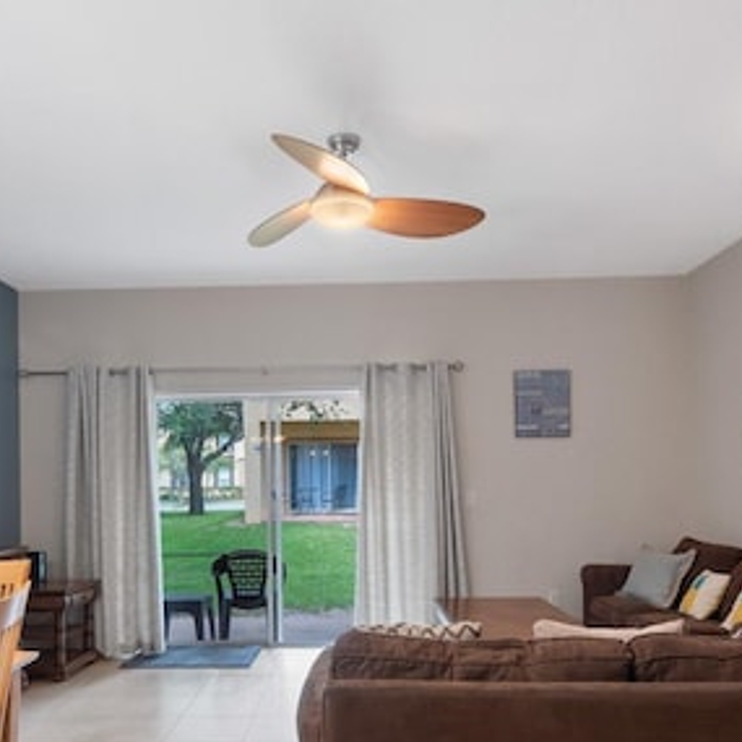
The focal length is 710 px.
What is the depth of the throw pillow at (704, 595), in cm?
414.8
